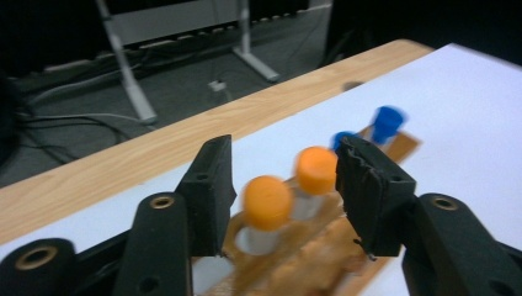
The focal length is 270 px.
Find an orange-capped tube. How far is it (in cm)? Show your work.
Position in the image: (315, 160)
Opposite edges: (296, 182), (334, 184)
Size in the image = sqrt((334 - 296)**2 + (184 - 182)**2) = 38 px
Actual size ~ 1.7 cm
Depth = focal length * actual size / size in the image = 270 * 1.7 / 38 = 12.1 cm
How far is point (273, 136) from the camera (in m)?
0.323
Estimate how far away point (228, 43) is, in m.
1.974
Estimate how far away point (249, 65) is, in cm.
172.6
